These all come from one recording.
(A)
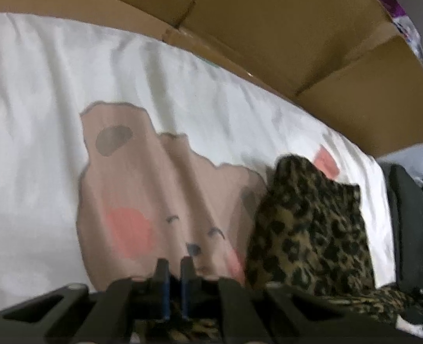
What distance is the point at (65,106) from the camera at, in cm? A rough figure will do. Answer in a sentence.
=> The scene depth at the point at (65,106) is 19 cm.
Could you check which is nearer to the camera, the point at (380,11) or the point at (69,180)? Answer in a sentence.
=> Measured from the camera, the closer of the point at (380,11) and the point at (69,180) is the point at (69,180).
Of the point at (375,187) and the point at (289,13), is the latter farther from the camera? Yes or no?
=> No
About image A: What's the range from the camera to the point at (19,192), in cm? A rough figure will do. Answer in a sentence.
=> The distance between the lens and the point at (19,192) is 15 cm.
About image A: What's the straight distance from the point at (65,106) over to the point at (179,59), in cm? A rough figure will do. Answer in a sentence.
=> The real-world distance between the point at (65,106) and the point at (179,59) is approximately 14 cm.
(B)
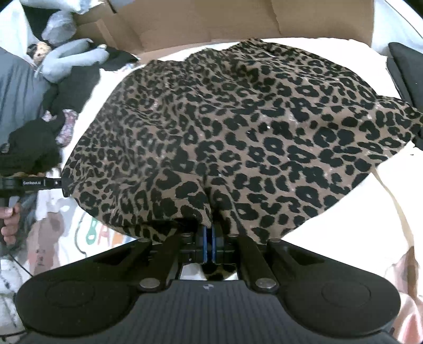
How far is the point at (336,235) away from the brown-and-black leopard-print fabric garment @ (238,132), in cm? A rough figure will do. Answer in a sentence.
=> The vector from the point at (336,235) to the brown-and-black leopard-print fabric garment @ (238,132) has a length of 16 cm.
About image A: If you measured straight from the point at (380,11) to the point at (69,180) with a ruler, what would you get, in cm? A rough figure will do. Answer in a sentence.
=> Going straight from the point at (380,11) to the point at (69,180) covers 40 cm.
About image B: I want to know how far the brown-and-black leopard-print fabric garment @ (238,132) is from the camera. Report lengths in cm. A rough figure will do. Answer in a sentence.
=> Judging by eye, the brown-and-black leopard-print fabric garment @ (238,132) is 23 cm from the camera.
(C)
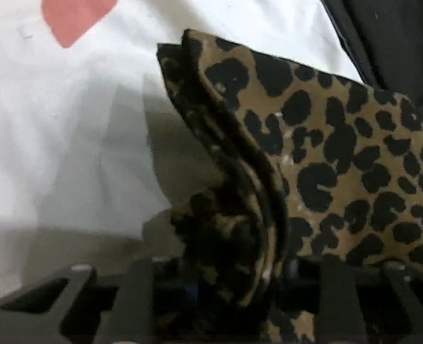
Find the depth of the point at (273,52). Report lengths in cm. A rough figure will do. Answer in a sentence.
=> The depth of the point at (273,52) is 26 cm.
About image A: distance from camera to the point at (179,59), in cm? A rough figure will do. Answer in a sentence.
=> Relative to the camera, the point at (179,59) sits at a depth of 29 cm.
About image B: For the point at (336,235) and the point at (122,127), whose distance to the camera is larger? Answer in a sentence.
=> Of the point at (336,235) and the point at (122,127), the more remote from the camera is the point at (122,127).
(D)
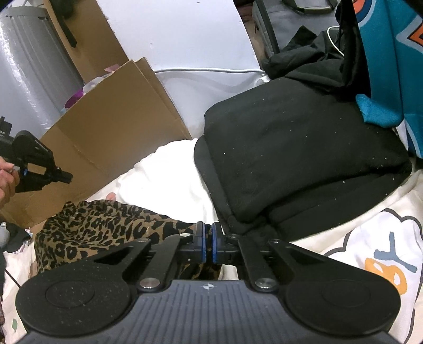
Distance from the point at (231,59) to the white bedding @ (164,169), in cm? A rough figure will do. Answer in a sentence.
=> The vector from the white bedding @ (164,169) to the point at (231,59) has a length of 26 cm.
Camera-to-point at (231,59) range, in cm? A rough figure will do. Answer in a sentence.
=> The camera sees the point at (231,59) at a depth of 34 cm.
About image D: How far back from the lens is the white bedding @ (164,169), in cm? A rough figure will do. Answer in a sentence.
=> In camera coordinates, the white bedding @ (164,169) has a depth of 34 cm.
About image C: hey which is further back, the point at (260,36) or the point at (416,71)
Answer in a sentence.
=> Between the point at (260,36) and the point at (416,71), the object deeper in the scene is the point at (416,71).
